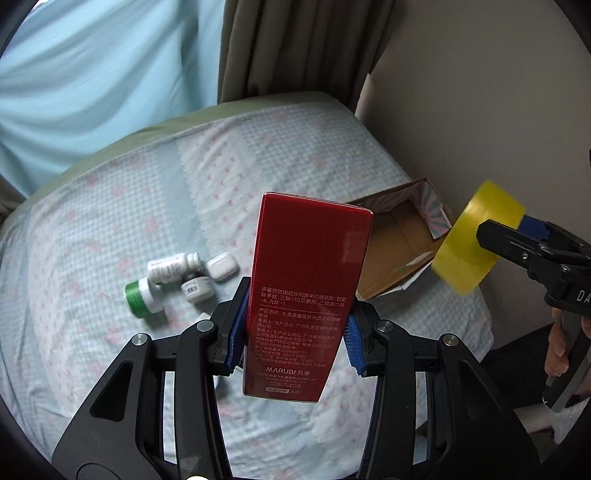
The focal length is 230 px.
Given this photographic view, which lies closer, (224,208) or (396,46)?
(224,208)

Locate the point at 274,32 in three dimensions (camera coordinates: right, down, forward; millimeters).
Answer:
(-63, -595, 504)

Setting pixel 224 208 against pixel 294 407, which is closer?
pixel 294 407

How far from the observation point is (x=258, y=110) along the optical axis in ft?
2.072

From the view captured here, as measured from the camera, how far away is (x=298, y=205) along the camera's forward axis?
0.084 m

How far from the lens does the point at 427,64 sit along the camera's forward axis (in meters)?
0.515

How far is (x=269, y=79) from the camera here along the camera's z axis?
2.205 feet

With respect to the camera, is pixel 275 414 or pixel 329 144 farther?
pixel 329 144

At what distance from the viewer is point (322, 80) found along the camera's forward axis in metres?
0.785

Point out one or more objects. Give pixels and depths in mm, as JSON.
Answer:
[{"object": "tall red Marubi box", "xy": [307, 288], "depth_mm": 88}, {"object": "cardboard box", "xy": [399, 251], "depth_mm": 500}, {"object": "green-capped bottle", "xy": [142, 297], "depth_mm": 316}, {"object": "tape roll", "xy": [473, 240], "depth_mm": 119}, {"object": "white earbud case", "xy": [222, 267], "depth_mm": 415}]

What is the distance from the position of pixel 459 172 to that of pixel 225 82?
2.725 feet

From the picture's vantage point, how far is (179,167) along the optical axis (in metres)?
0.506

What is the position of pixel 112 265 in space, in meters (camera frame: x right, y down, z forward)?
(-0.396, 0.081, 0.374)

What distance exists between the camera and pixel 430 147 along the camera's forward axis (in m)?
0.670

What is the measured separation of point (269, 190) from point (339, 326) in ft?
1.493

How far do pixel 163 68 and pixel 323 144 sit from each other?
0.652 m

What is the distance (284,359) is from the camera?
0.092m

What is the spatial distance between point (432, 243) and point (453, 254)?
1.505 ft
